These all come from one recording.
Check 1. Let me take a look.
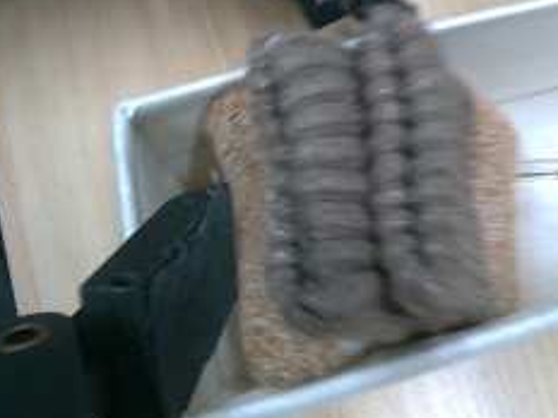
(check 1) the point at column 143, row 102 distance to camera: 0.159 metres
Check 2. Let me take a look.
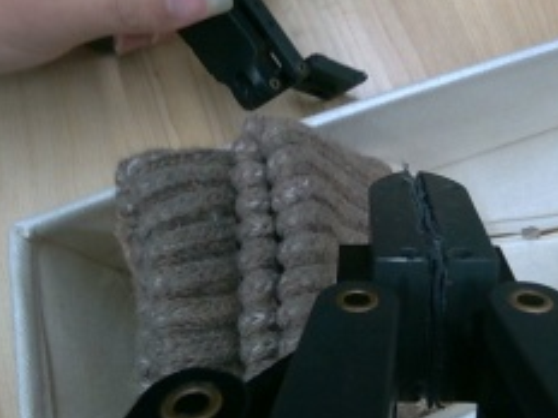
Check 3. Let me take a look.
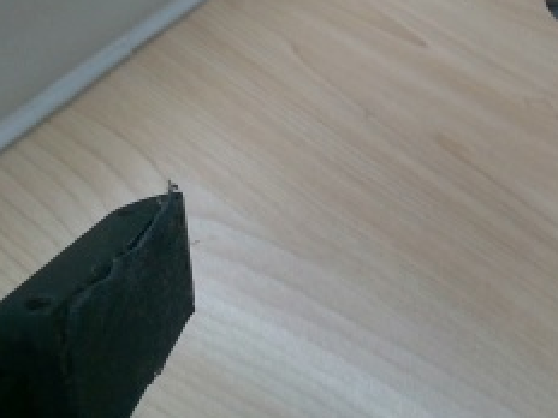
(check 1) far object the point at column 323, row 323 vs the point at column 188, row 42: The point at column 188, row 42
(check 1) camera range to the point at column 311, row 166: 0.129 metres
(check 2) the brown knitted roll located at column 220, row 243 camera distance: 0.137 metres
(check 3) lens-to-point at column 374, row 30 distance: 0.288 metres
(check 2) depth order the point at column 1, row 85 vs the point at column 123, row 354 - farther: The point at column 1, row 85
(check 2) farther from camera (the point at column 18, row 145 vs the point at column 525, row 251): The point at column 18, row 145
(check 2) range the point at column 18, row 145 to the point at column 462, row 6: 0.255 metres
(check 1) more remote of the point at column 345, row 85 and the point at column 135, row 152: The point at column 135, row 152
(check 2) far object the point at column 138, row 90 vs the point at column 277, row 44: The point at column 138, row 90
